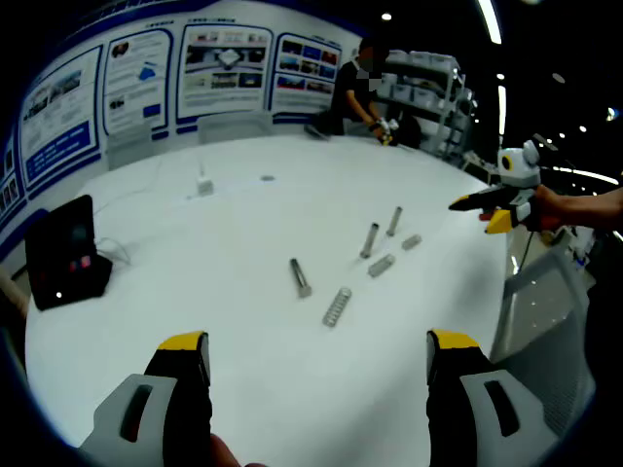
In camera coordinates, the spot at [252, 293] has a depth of 9.3 inches.
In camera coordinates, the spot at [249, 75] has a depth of 60.6 inches.
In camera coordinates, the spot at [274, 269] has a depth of 10.7 inches.
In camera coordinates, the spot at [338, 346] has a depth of 7.7 inches.
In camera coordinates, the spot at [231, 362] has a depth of 6.4 inches.
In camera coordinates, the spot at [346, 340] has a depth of 7.9 inches.
